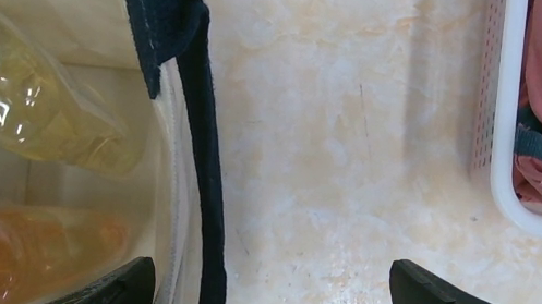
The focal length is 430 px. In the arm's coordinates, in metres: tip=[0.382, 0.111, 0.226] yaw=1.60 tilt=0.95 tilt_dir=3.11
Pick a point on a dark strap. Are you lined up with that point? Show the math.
Dark strap: pixel (168, 12)
Where the gripper would land if lowered vertically: (256, 249)
Gap right in the picture ≈ -0.030 m
Gap up in the picture ≈ 0.067 m
Picture right, in the arm's axes = (cos(yaw), sin(yaw)) = (cos(1.60), sin(1.60)) = (-0.029, 1.000)
Picture up, in the arm's axes = (-sin(yaw), cos(yaw)) = (-1.000, -0.029)
Move = gap right * picture right + gap up * picture up = -0.030 * (-0.029, 1.000) + 0.067 * (-1.000, -0.029) = (-0.066, -0.032) m
Goal = tip + move = (0.382, 0.111) + (-0.066, -0.032) = (0.316, 0.079) m
Length of the move = sqrt((-0.066)^2 + (-0.032)^2) = 0.073 m
Lined up (within 0.02 m)? 0.073 >= 0.02, so no
